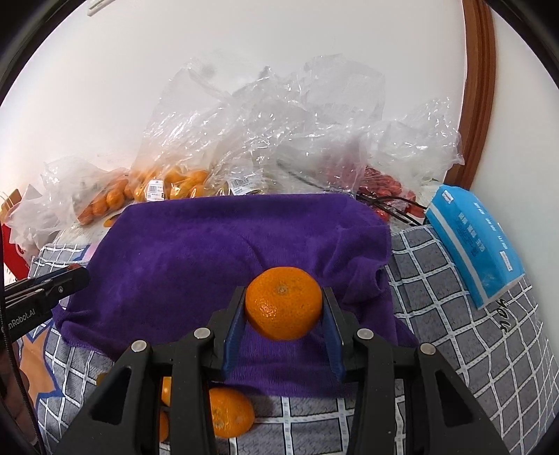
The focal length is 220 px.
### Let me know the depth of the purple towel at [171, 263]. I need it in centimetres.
Around 23.1 centimetres.

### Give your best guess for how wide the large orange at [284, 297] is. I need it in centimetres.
roughly 3.7 centimetres

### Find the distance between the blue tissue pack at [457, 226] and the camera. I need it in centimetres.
The blue tissue pack at [457, 226] sits about 19.8 centimetres away.

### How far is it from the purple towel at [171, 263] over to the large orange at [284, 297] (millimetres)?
Estimated: 190 millimetres.

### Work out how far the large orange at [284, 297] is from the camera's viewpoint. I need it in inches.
Looks like 3.8 inches.

